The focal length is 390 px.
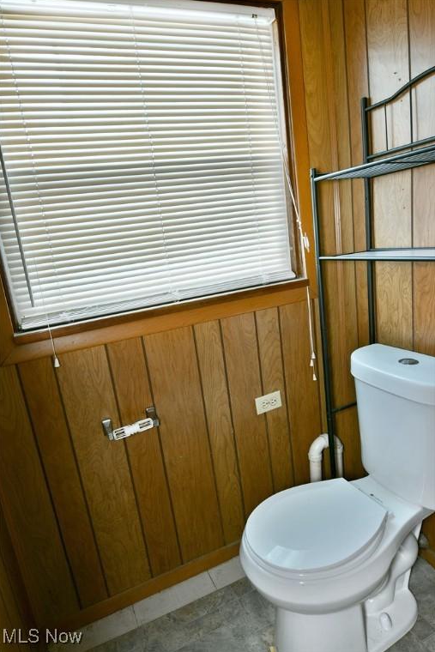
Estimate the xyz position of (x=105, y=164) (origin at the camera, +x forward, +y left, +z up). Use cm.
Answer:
(119, 35, 50)

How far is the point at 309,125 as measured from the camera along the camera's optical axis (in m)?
1.41

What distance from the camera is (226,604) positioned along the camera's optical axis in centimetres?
140

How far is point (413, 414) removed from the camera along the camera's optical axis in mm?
1119

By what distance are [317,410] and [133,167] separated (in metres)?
1.17

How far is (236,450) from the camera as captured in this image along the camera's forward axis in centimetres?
149

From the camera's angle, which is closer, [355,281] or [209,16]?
[209,16]

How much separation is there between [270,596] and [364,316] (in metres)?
1.03

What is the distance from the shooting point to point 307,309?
1505 millimetres

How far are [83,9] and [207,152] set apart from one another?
0.52 meters

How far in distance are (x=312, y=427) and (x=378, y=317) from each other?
53cm

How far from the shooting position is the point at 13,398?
1154mm

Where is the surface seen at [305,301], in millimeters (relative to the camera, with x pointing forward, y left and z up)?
(1496, -339, 95)

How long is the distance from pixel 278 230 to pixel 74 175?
74cm

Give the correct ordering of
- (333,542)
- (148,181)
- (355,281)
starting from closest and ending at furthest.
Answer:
(333,542) → (148,181) → (355,281)

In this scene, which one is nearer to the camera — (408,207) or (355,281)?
(408,207)

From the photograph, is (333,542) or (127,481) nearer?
(333,542)

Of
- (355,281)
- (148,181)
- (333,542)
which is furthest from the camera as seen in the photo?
(355,281)

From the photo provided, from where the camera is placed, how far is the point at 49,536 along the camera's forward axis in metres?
1.26

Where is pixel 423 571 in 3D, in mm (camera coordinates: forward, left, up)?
(1445, -771, -921)

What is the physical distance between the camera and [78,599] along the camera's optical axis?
4.40 feet

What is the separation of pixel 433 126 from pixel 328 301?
26.1 inches

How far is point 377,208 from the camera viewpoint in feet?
4.61
